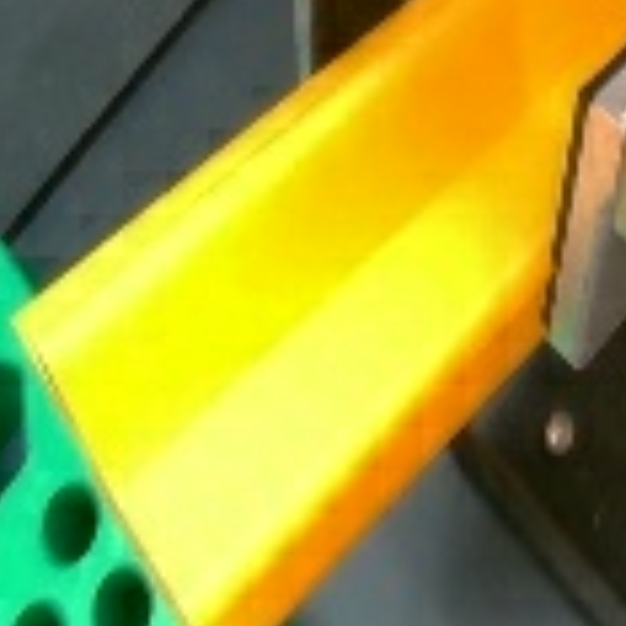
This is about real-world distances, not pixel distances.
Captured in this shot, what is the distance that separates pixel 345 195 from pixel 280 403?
26mm

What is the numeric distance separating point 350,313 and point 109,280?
0.034 m

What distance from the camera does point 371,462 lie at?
119 mm

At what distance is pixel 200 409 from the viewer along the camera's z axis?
11.9cm

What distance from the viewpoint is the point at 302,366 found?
122mm

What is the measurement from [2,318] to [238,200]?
0.234 m

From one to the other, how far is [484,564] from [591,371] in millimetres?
66

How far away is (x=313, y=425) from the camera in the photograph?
118mm

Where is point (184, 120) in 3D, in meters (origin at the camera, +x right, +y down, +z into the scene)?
(-0.057, -0.065, 0.392)

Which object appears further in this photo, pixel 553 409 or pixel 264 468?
pixel 553 409

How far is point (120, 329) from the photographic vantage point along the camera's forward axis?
4.47 inches

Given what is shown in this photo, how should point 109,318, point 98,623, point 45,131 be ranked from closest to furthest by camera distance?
point 109,318, point 98,623, point 45,131

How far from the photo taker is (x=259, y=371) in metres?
0.122

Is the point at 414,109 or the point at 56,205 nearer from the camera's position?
the point at 414,109

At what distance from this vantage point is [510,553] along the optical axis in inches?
11.72

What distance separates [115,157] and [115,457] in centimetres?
29.8

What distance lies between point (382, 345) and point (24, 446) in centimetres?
27.9

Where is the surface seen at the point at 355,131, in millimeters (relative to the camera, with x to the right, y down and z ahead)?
(7, -21, 128)

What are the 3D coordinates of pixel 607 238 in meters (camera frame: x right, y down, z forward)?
(0.041, -0.008, 0.113)

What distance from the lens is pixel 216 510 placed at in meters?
0.113

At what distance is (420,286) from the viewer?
12.7 centimetres

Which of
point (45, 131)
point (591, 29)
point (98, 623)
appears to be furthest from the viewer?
point (45, 131)

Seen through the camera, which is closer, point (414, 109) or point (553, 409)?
point (414, 109)
